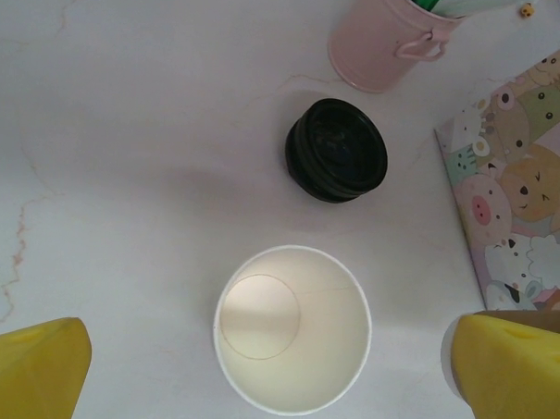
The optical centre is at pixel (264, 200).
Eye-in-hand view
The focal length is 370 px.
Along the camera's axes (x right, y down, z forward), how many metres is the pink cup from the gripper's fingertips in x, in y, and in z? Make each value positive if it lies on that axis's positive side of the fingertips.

(0.106, -0.181, 0.226)

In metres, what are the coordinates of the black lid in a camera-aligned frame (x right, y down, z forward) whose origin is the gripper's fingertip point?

(0.063, -0.076, 0.233)

